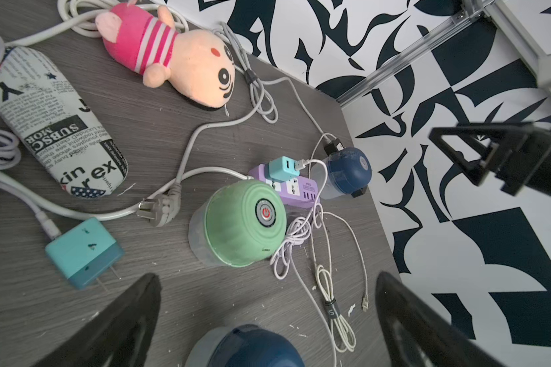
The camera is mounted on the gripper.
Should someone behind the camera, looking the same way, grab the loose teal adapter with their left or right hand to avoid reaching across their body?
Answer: left
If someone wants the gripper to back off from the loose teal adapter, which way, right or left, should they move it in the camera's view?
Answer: right
